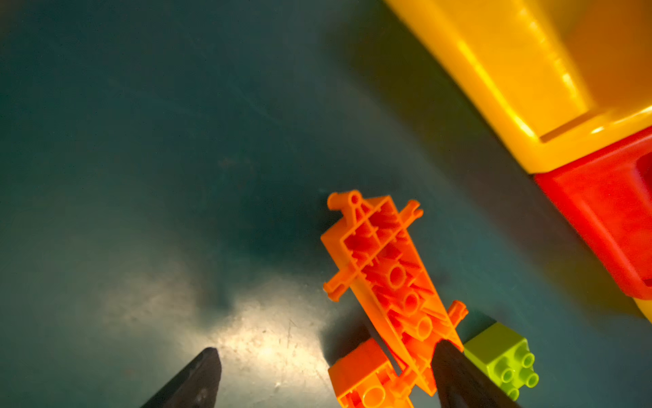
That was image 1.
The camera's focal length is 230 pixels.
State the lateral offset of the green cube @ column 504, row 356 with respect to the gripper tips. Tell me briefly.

Should be 11.6 cm to the right.

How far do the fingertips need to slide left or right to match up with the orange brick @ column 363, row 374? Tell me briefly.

It comes to 2.2 cm to the right.

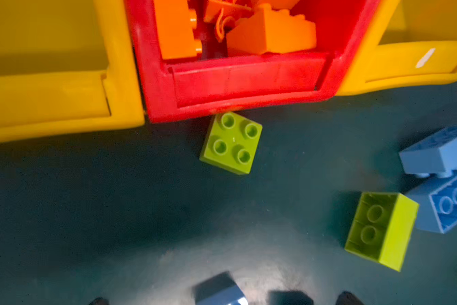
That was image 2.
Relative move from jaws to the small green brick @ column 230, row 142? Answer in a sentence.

It's 0.9 cm to the right, 3.6 cm up and 7.7 cm forward.

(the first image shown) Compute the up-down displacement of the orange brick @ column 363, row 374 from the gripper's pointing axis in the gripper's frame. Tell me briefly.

About 3.3 cm down.

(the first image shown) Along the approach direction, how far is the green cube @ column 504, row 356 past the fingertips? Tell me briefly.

Estimated 2.9 cm.

